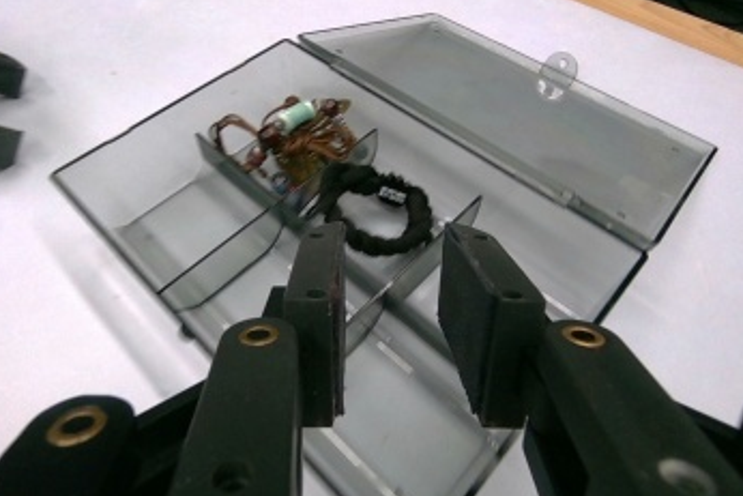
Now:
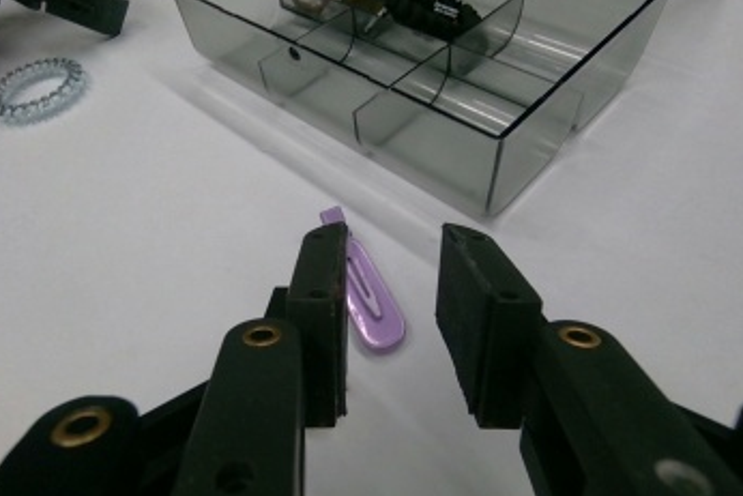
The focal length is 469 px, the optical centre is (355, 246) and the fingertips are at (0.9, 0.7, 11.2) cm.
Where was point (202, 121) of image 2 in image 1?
[95, 330]
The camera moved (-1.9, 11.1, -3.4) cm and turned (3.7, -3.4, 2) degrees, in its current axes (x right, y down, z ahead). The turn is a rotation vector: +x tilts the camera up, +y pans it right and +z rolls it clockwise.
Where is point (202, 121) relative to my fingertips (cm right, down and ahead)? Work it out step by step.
Match in image 1: (95, 330)
Lens distortion: small
Corrected for the turn = (95, 330) rotated by (-3.7, 3.4, -2) degrees = (130, 367)
Parallax in y = 367 - 121 = 246 px
Pixels from centre = 367 - 246 = 121 px
Depth = (focal length · move down - pixels from centre · move ahead) / parallax = (469 · 11.1 - 121 · (-3.4)) / 246 = (5205.9 - (-411.4)) / 246 = 5617.3 / 246 = 22.8 cm
Right of the camera = (x - centre x) · depth / focal length = (202 - 355) · 22.8 / 469 = -7.4 cm
Down from the camera = (y - centre y) · depth / focal length = (121 - 246) · 22.8 / 469 = -6.1 cm
From the fingertips = (right, down, depth) - fingertips = (-7.4, -6.1, 22.8) - (0.9, 0.7, 11.2) = (-8.3, -6.8, 11.6) cm
Would closing now pinch that exact spot? no
